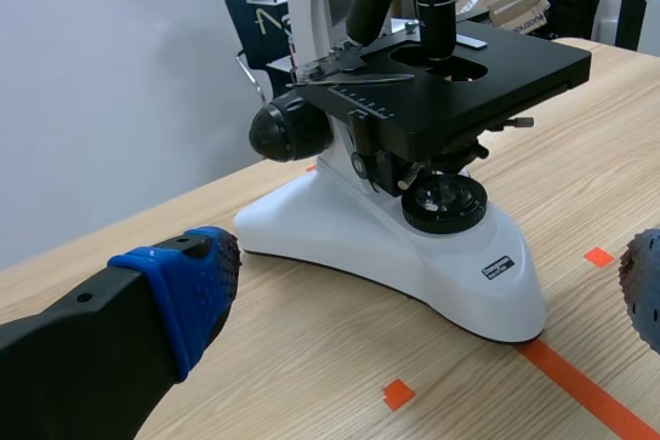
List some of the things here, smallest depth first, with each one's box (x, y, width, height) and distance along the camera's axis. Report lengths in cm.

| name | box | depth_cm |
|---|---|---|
| orange tape square | [383, 379, 33, 32] | 33.4 |
| orange tape square | [585, 247, 30, 21] | 41.1 |

